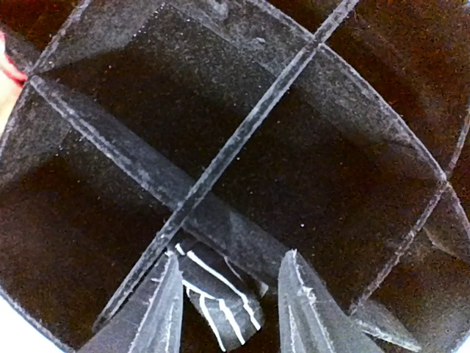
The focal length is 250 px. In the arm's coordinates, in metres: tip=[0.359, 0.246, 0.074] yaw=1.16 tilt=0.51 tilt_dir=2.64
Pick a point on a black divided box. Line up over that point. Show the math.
Black divided box: pixel (351, 176)
Spot straight below the gripper: (226, 218)
Error right in the image ≈ 0.077 m
Error up in the image ≈ 0.024 m
Image right, in the arm's axes = (cos(yaw), sin(yaw)) = (cos(1.16), sin(1.16)) = (0.399, 0.917)
Image up, in the arm's axes = (-sin(yaw), cos(yaw)) = (-0.917, 0.399)
Move = error right * image right + error up * image up = 0.077 * (0.399, 0.917) + 0.024 * (-0.917, 0.399) = (0.009, 0.080) m
Goal = tip + move = (0.359, 0.246) + (0.009, 0.080) = (0.368, 0.326) m
Length of the move = sqrt(0.009^2 + 0.080^2) = 0.081 m
Already lined up (within 0.02 m)? 0.081 >= 0.02, so no
